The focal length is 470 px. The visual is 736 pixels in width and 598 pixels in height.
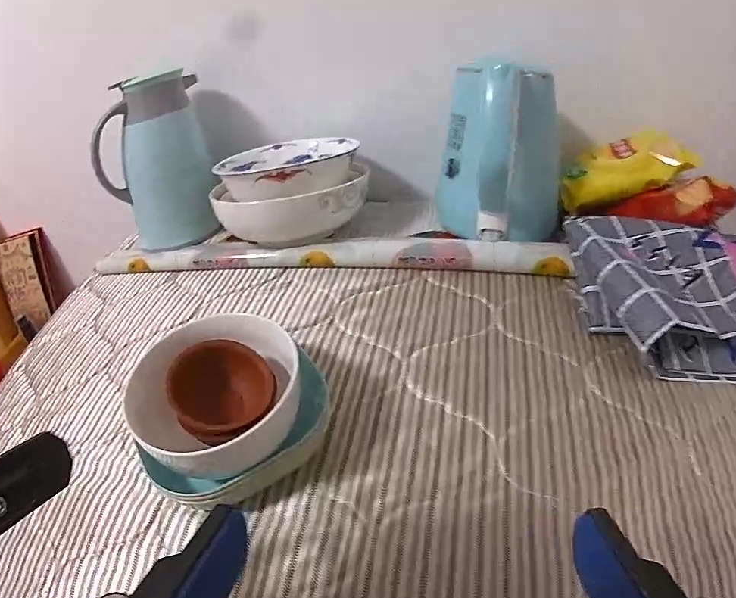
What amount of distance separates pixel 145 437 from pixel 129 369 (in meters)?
0.184

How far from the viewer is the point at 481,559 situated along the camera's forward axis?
23.6 cm

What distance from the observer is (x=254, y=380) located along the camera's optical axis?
305 millimetres

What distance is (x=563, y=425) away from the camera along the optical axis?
0.310 m

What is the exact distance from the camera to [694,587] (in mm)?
190

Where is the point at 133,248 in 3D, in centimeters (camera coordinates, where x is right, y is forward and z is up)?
(-34.7, 63.3, 8.7)

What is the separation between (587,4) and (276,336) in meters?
0.549

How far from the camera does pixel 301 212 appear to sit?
49.0 centimetres

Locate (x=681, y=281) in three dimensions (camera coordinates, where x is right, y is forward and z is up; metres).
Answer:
(0.298, 0.378, 0.029)

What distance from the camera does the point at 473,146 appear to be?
1.516 feet

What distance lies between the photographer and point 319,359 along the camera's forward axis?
39.7cm

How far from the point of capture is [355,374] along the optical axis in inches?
14.82

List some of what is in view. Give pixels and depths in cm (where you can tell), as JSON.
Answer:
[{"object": "checked cloth", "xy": [704, 294], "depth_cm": 36.7}, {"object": "light blue thermos jug", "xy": [166, 166], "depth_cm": 54.9}, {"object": "light blue kettle", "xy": [500, 151], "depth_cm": 40.0}, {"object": "white bowl", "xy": [219, 446]}]

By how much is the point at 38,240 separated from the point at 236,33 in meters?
0.578

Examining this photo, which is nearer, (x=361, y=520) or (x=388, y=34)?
(x=361, y=520)

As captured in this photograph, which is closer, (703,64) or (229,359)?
(229,359)

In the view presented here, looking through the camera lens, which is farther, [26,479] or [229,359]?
[229,359]

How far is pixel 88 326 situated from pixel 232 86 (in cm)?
37.5
